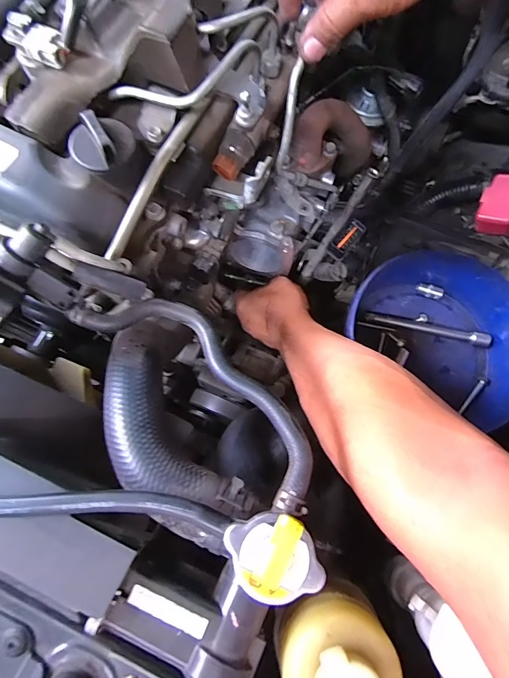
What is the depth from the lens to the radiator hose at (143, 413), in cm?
28.2
